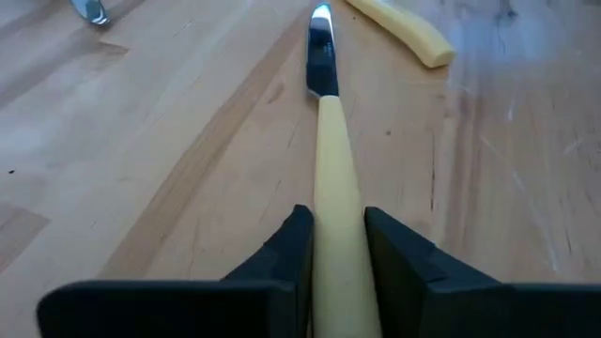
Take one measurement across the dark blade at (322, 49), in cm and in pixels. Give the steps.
True size ~ 1.1 cm
Edge pixels: (307, 51), (333, 49)
Apparent size = sqrt((333 - 307)**2 + (51 - 49)**2) = 26 px
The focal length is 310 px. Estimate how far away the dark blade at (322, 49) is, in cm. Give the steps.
Depth = focal length * true size / apparent size = 310 * 1.1 / 26 = 13.1 cm
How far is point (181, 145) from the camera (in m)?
0.11
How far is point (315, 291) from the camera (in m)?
0.08
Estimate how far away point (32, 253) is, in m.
0.09
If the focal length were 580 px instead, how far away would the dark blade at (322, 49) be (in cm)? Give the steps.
Depth = focal length * true size / apparent size = 580 * 1.1 / 26 = 24.5 cm
